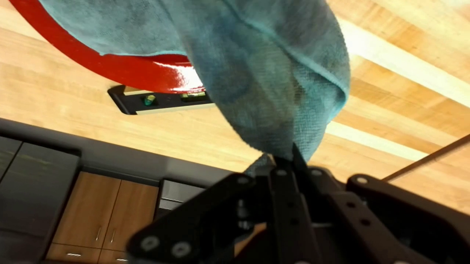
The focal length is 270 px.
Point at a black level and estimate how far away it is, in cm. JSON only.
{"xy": [162, 101], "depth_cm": 33.9}
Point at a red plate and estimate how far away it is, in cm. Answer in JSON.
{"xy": [139, 73], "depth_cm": 30.0}
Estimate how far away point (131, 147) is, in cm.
45.1
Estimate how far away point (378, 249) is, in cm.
7.4
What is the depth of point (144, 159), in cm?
234.8
